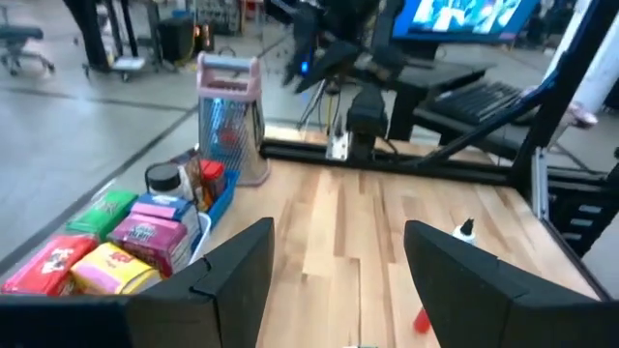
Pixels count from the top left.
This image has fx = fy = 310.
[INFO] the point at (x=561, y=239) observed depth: 57 centimeters
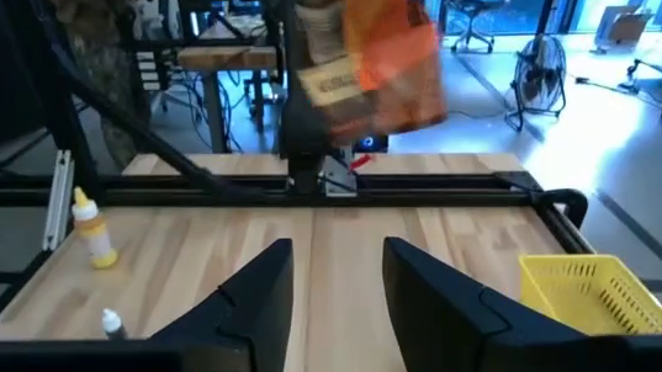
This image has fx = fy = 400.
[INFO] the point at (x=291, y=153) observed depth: 61 centimeters
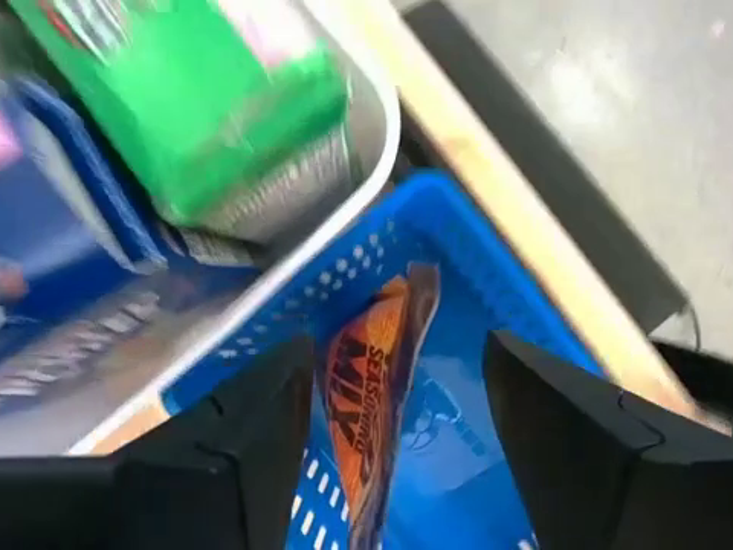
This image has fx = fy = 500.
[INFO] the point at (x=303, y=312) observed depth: 19 centimeters
